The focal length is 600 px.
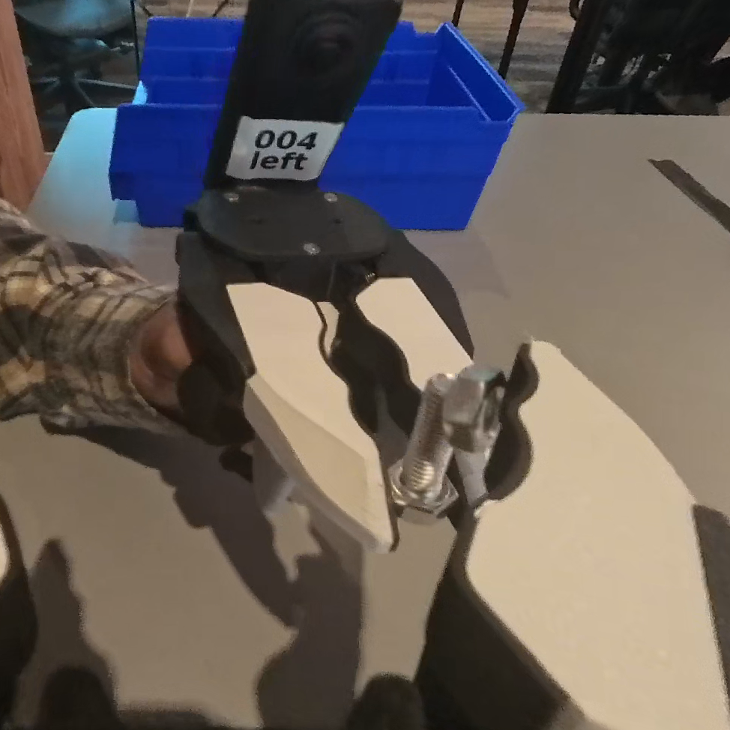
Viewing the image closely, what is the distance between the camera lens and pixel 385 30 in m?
0.193

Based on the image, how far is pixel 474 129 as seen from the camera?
448 mm

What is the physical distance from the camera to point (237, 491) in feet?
0.994

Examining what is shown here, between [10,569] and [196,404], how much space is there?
5.17 inches

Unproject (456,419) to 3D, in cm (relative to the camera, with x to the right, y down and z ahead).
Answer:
(1.8, 1.2, 13.5)

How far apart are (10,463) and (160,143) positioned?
0.807 ft

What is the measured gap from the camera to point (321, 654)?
0.830ft

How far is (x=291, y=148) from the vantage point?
22.7 cm

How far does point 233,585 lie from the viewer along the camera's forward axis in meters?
0.266

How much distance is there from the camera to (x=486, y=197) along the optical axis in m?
0.571

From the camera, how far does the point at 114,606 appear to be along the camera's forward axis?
0.247 m

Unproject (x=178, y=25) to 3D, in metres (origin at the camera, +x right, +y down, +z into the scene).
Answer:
(-0.176, -0.316, 0.542)

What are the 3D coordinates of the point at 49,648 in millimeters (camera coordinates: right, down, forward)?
(-131, 119, 228)

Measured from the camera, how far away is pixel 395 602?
0.277 metres
